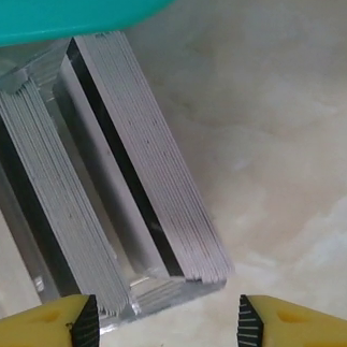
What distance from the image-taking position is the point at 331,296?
0.663ft

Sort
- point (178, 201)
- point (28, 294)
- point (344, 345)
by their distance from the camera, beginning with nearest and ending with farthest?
point (344, 345) → point (178, 201) → point (28, 294)

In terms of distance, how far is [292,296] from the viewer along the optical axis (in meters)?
0.204

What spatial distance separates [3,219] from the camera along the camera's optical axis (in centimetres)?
15.6

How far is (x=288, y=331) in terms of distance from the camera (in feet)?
0.239

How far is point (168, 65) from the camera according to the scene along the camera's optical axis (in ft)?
0.676

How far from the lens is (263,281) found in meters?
0.205

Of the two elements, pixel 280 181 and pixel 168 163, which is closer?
pixel 168 163

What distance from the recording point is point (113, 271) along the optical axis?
144mm

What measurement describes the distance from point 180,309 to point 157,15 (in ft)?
0.476

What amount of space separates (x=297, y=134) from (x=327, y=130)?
14mm

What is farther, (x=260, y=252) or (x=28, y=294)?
(x=260, y=252)

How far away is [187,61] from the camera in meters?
0.205

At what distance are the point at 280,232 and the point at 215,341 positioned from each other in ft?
0.201

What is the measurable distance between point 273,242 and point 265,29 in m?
0.102

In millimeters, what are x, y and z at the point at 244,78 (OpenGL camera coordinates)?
(34, 46, -203)

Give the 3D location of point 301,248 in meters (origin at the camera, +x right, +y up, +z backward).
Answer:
(0.061, -0.036, -0.203)
